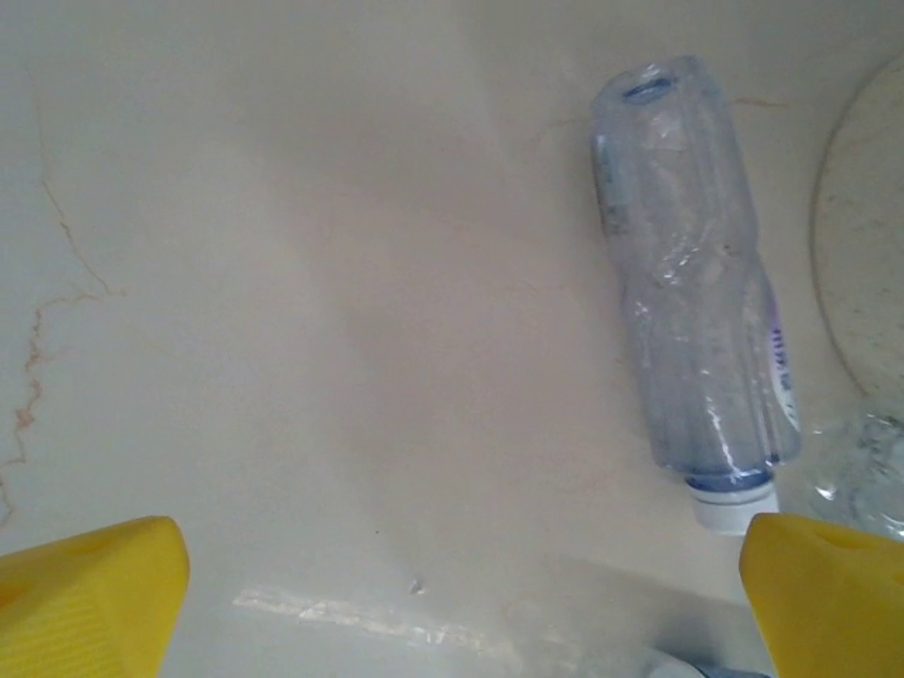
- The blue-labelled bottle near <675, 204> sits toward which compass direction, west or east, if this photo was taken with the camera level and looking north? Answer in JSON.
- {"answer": "east"}
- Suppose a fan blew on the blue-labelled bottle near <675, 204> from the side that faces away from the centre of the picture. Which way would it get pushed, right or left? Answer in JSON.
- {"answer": "left"}
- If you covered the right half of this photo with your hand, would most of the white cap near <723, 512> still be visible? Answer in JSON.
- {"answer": "no"}
